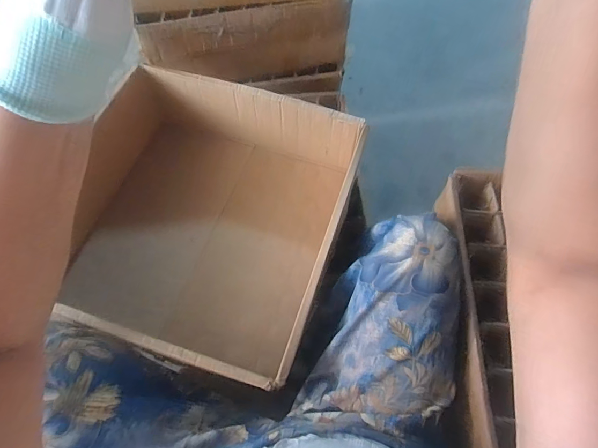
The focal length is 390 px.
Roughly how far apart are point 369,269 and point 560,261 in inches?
14.60

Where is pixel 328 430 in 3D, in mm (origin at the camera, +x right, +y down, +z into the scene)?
(40, 277, 517)

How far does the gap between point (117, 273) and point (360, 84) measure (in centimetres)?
98.9

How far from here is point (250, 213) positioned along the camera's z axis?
893 mm

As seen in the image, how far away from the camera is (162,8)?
2.902 feet

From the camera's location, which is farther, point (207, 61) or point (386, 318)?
point (207, 61)

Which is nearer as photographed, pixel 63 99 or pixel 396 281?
pixel 63 99

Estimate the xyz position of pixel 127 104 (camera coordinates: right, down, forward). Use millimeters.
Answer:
(-397, -276, 901)

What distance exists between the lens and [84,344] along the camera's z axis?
0.57 m

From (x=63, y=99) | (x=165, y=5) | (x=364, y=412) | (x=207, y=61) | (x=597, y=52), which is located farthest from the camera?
(x=207, y=61)

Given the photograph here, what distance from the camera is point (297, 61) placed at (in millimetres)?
1063

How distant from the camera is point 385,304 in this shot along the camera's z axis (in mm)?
556

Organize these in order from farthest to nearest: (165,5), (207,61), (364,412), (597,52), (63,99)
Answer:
(207,61) → (165,5) → (364,412) → (63,99) → (597,52)

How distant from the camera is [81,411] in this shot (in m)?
0.52

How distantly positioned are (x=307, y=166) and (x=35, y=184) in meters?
0.76

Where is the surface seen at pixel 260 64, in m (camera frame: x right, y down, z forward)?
(-0.103, -0.430, 1.043)

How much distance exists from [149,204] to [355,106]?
73.0 centimetres

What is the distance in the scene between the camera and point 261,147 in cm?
98.3

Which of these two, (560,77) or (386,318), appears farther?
(386,318)

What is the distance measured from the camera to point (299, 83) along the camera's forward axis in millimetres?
1099

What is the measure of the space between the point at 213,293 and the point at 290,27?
2.254ft

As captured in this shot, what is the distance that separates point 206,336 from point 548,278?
64.9 centimetres

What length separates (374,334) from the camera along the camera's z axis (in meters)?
0.56
